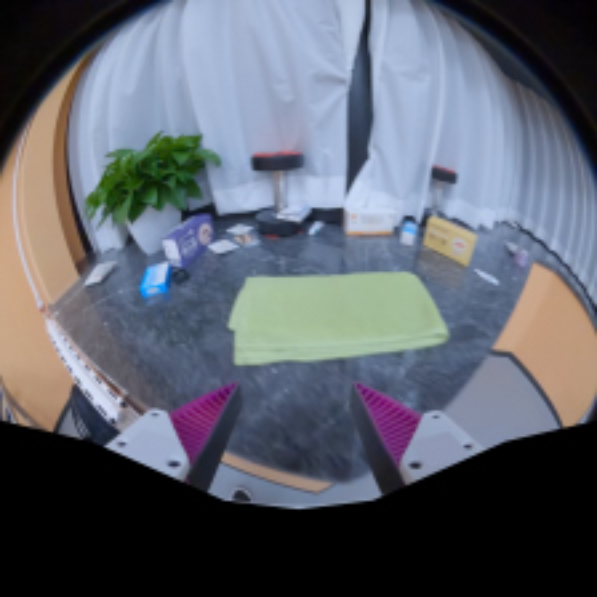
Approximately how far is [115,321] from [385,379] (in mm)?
587

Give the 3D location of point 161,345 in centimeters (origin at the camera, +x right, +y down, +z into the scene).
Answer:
(-26.2, 9.0, 38.2)

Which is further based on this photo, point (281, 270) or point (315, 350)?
point (281, 270)

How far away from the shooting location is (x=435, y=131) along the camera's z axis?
1.814 feet

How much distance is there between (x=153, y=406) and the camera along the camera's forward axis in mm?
281

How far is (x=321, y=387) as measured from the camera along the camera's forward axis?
324 millimetres

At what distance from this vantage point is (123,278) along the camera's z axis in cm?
57.1

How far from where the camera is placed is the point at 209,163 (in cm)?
63.3

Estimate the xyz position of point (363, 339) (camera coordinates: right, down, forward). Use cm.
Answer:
(10.5, 6.8, 36.5)

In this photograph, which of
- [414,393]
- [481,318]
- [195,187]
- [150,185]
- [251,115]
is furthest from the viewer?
[195,187]

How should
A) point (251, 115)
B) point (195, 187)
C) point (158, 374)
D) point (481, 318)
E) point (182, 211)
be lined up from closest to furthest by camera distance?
point (158, 374), point (481, 318), point (251, 115), point (195, 187), point (182, 211)

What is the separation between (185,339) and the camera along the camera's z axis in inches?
15.59

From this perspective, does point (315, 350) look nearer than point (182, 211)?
Yes

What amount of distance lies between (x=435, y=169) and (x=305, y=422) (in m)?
0.913

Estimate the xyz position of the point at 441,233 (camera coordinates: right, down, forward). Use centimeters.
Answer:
(44.7, -20.3, 61.4)

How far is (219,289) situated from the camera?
515mm

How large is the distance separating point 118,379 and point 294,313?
364 millimetres

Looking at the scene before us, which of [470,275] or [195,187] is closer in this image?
[470,275]

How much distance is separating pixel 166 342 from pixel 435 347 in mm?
503

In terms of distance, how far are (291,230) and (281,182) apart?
0.161 metres

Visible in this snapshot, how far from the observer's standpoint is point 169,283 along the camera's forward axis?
531 mm

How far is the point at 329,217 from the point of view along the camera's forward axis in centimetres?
77.6

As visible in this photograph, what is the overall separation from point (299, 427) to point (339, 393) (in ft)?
0.258
